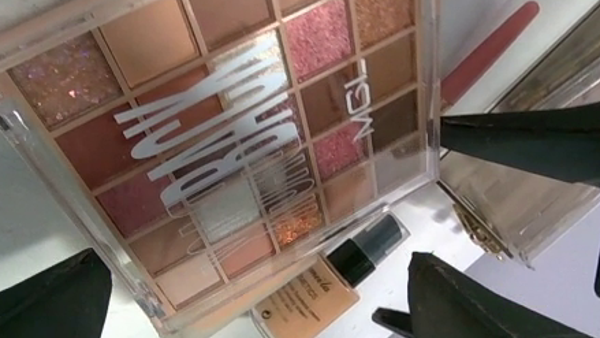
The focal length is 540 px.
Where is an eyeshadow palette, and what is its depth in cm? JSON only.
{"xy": [224, 106], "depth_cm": 13.3}
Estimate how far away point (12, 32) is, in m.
0.10
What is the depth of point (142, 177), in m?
0.13
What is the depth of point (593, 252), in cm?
68.1
